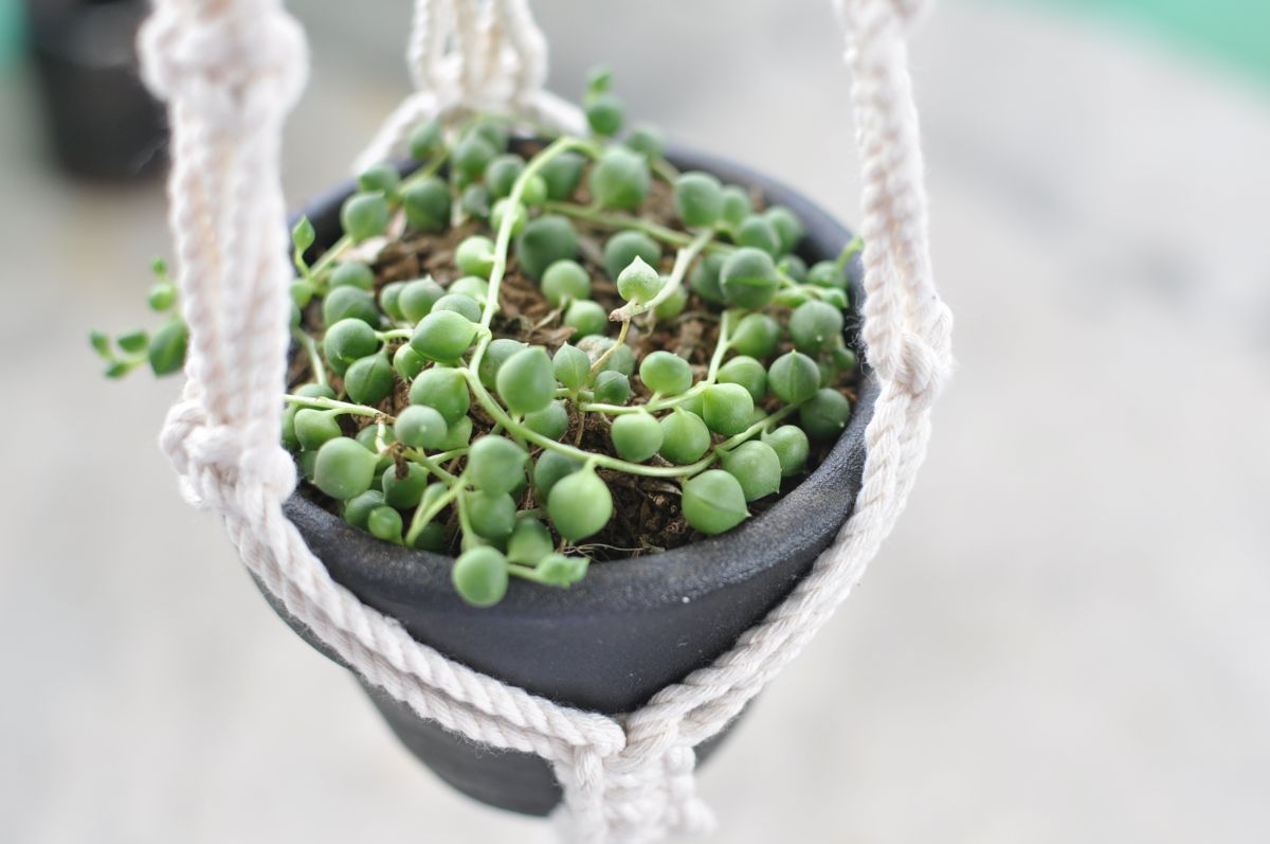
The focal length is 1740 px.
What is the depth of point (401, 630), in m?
0.285
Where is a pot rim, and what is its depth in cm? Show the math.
Position in the image: (665, 567)
Endpoints: (395, 597), (868, 369)
Size in the image = √((868 - 395)² + (597 - 369)²) = 525 px
Real size ≈ 8.6 cm
Distance from the camera = focal length × real size / size in the image = 1740 × 8.6 / 525 = 28.5 cm
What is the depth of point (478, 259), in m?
0.327
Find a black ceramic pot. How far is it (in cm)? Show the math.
Position in the image: (615, 598)
Endpoints: (392, 725), (874, 391)
Size in the image = √((874 - 392)² + (725 - 391)²) = 586 px
Real size ≈ 9.7 cm
Distance from the camera = focal length × real size / size in the image = 1740 × 9.7 / 586 = 28.8 cm
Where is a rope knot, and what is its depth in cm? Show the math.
Position in the image: (222, 458)
Endpoints: (163, 432), (293, 487)
Size in the image = √((293 - 163)² + (487 - 432)²) = 141 px
Real size ≈ 2.2 cm
Distance from the camera = focal length × real size / size in the image = 1740 × 2.2 / 141 = 27.1 cm
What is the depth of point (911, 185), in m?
0.267
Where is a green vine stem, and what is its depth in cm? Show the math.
Position in the image: (336, 406)
Endpoints: (282, 397), (395, 419)
Size in the image = √((395 - 282)² + (419 - 397)²) = 115 px
Real size ≈ 2.0 cm
Distance from the camera = focal length × real size / size in the image = 1740 × 2.0 / 115 = 30.3 cm
